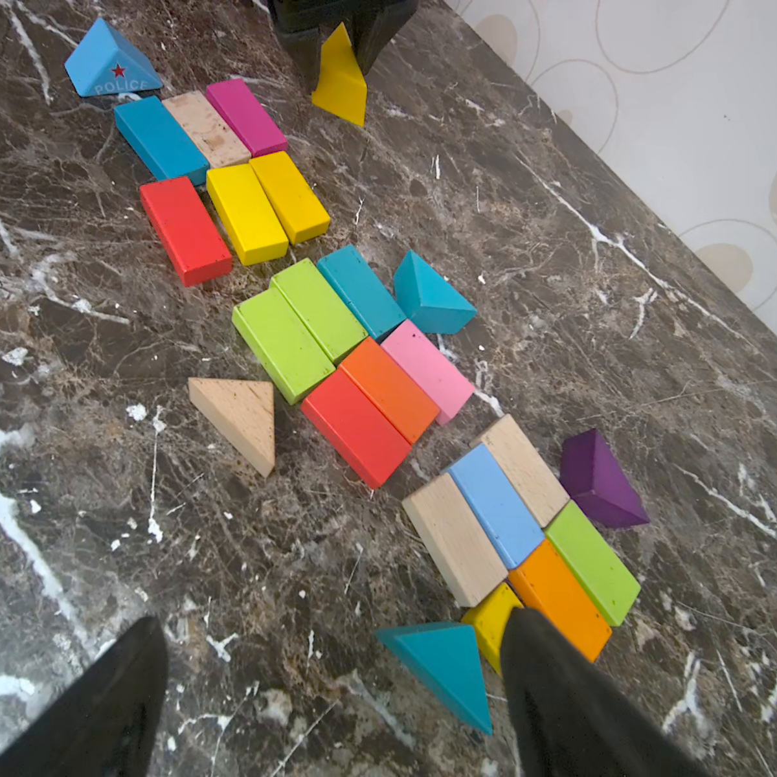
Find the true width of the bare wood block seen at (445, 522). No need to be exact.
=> 32 millimeters
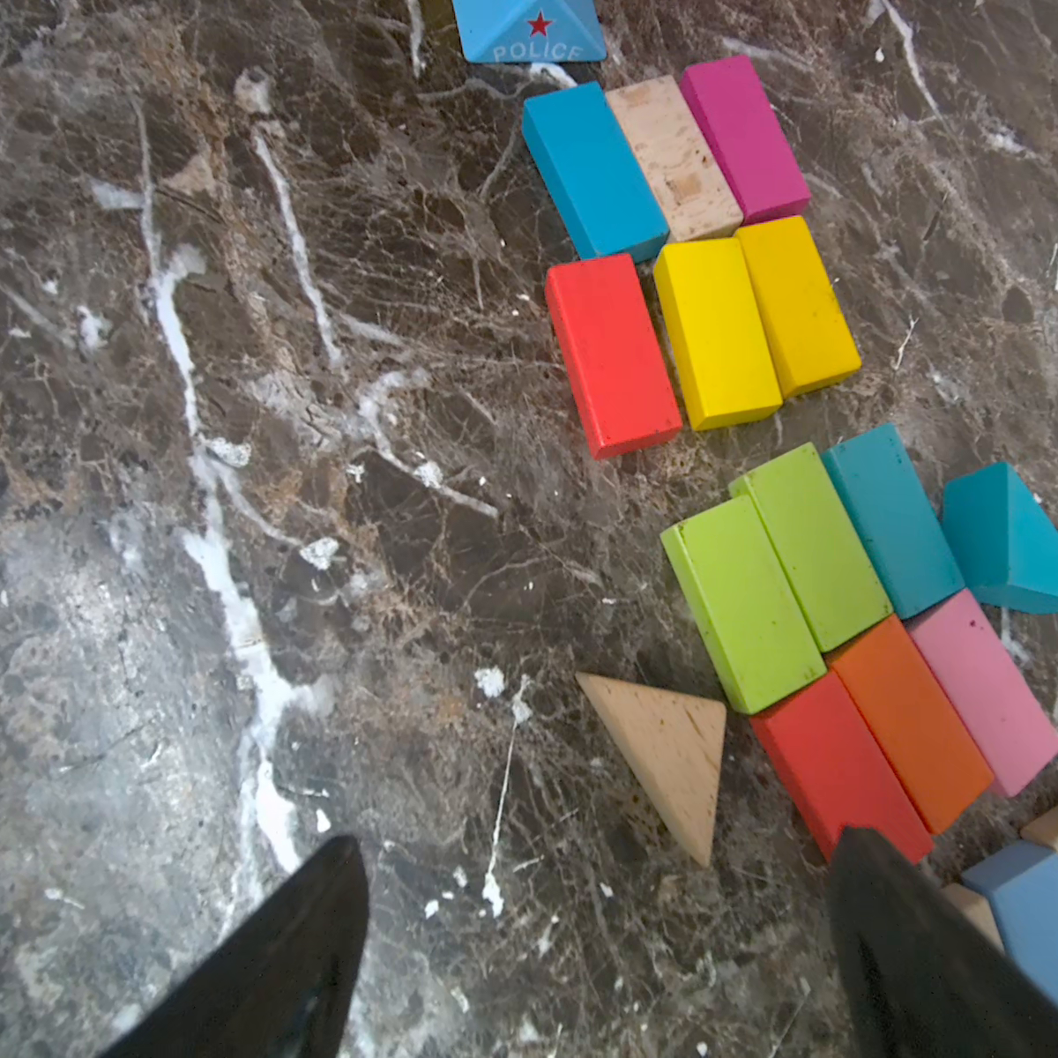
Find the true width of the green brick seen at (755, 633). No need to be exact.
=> 32 millimeters
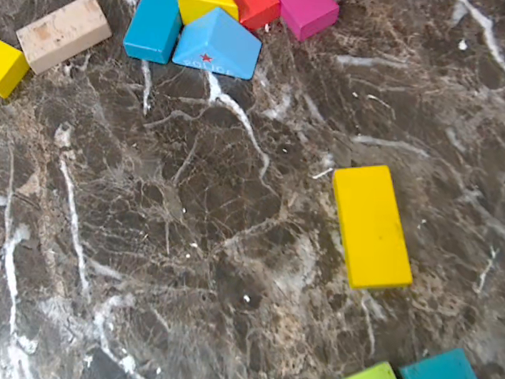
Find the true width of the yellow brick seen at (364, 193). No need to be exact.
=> 30 millimeters
